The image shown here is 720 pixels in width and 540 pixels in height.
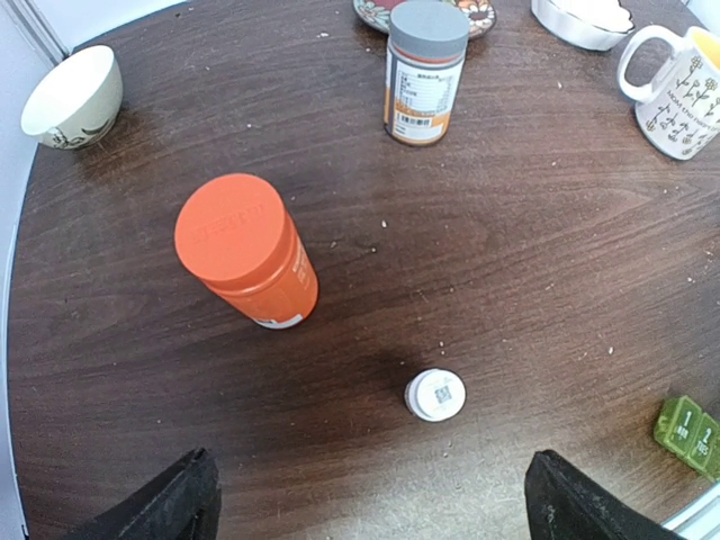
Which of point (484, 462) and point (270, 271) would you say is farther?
point (484, 462)

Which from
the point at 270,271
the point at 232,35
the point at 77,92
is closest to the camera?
the point at 270,271

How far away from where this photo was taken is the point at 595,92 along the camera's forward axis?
323 millimetres

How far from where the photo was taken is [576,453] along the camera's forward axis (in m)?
0.219

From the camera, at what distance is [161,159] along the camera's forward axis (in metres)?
0.293

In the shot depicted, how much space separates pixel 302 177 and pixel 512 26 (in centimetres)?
31.8

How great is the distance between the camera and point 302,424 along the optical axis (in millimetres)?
228

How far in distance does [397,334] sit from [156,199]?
225 mm

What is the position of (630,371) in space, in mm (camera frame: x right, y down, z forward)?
(197, 68, 235)

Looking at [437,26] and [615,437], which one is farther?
[615,437]

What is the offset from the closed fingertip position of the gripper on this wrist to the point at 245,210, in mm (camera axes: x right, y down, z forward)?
(-55, -83, 62)

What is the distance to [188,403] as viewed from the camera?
230mm

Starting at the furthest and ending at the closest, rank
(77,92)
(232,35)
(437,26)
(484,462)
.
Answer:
(232,35), (77,92), (484,462), (437,26)

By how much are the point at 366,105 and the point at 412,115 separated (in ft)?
0.226

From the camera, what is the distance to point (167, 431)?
0.224 meters

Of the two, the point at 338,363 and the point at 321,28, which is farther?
the point at 321,28

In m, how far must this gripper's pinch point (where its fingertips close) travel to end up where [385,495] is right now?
0.146

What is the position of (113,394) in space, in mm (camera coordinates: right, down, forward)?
(-192, 84, 230)

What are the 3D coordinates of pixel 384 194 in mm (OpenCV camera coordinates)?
(11, -66, 279)

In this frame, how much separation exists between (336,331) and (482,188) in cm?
15.5

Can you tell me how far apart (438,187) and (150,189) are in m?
0.242

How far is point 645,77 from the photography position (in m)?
0.340

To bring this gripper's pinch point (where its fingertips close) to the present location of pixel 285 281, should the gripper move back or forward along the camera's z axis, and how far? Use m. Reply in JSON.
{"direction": "forward", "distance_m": 0.086}

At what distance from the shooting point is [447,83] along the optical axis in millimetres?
228

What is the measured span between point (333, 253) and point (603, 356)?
0.213 meters

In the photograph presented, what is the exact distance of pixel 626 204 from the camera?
0.917 ft

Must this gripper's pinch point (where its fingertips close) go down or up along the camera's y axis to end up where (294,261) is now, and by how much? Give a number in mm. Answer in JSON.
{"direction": "up", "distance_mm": 63}
